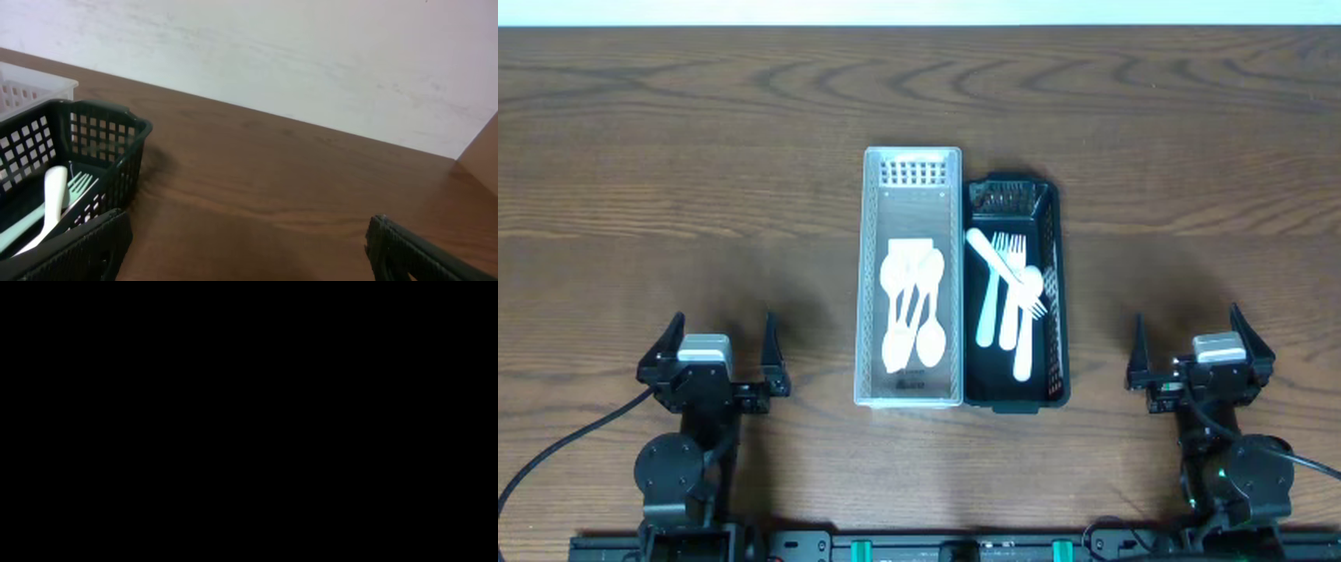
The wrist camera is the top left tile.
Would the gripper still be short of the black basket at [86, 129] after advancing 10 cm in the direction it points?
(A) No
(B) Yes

(B)

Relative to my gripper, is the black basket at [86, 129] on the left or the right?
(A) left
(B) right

(A)

